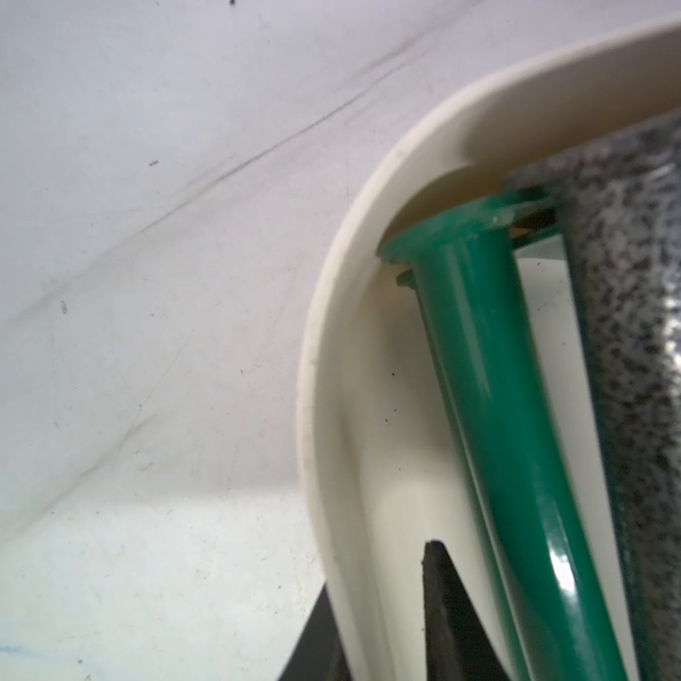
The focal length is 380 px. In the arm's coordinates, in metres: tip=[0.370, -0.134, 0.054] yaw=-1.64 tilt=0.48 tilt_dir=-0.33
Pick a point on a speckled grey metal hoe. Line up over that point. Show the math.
Speckled grey metal hoe: at (642, 188)
Going straight down, the gripper lands at: (361, 495)
Error right in the picture ≈ 0.031 m
Error up in the picture ≈ 0.070 m
Picture right, in the arm's axes = (cos(yaw), sin(yaw)) = (cos(-1.64), sin(-1.64)) = (-0.069, -0.998)
Picture up, in the arm's axes = (-sin(yaw), cos(yaw)) = (0.998, -0.069)
Move = error right · picture right + error up · picture up = 0.031 · (-0.069, -0.998) + 0.070 · (0.998, -0.069) = (0.068, -0.036) m
Target = tip + move = (0.370, -0.134) + (0.068, -0.036) = (0.438, -0.170) m
Length of the move = √(0.068² + (-0.036)²) = 0.077 m
Lined up before the move (within 0.02 m)? 0.077 ≥ 0.02, so no
